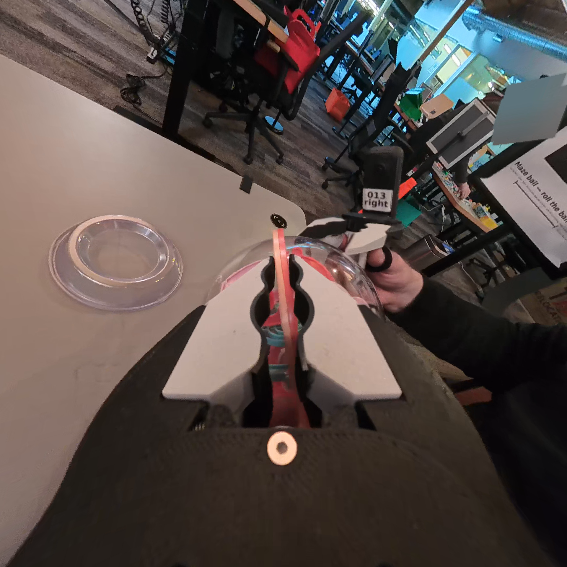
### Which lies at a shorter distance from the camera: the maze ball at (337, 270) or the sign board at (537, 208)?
maze ball

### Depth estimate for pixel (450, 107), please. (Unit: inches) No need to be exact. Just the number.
96

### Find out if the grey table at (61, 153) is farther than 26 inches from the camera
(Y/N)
N

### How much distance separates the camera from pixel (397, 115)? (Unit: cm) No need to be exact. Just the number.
316

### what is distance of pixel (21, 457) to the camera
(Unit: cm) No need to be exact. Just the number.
15

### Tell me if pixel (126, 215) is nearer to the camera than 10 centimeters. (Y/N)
N

